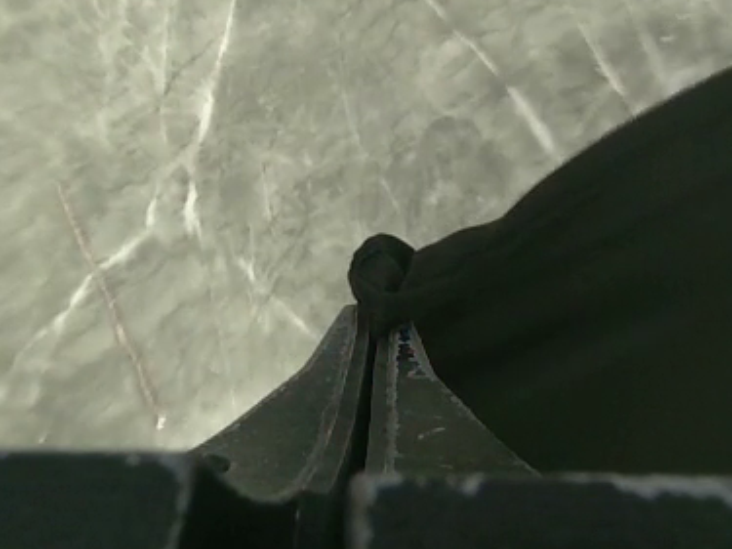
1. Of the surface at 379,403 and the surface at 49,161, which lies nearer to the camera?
The surface at 379,403
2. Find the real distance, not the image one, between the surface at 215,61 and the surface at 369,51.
About 6.4 centimetres
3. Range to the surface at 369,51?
About 31.5 centimetres
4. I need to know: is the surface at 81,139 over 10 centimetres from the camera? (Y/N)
Y
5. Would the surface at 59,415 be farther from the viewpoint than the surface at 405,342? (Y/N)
Y
